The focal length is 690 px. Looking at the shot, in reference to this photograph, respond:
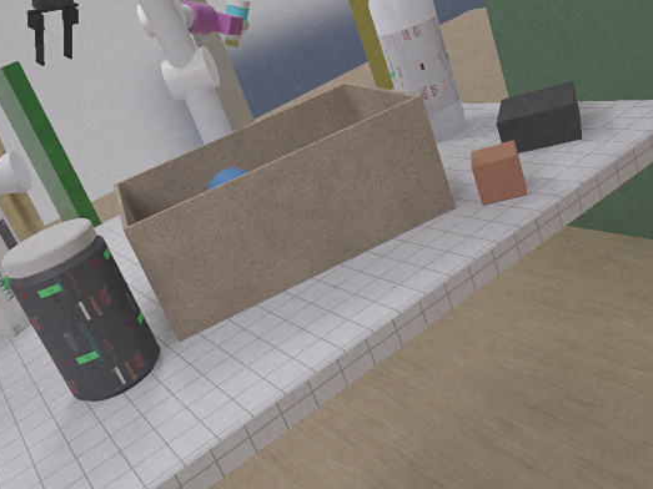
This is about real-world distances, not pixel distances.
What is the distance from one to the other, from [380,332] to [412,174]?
0.616 feet

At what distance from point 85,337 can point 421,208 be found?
33.5 centimetres

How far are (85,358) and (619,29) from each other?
1.689 m

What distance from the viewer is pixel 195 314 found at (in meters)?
0.639

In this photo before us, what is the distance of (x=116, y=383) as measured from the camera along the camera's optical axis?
0.582 m

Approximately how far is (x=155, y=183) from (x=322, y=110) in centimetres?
21.6

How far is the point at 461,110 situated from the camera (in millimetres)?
897

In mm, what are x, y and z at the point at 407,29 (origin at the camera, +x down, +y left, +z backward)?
(-260, -97, -837)

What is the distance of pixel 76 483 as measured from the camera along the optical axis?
49.7 cm

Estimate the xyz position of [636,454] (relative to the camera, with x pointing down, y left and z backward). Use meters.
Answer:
(0.413, -0.608, -1.407)

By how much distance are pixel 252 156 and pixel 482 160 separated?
0.915 feet

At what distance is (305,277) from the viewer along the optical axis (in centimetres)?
66.5

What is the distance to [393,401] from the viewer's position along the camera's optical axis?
1806 mm

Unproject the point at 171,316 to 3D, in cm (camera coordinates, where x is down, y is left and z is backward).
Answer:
(6.6, 14.2, -63.2)

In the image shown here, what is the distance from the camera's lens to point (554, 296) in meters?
1.982

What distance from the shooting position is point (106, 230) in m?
1.077

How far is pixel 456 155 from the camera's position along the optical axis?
833 millimetres
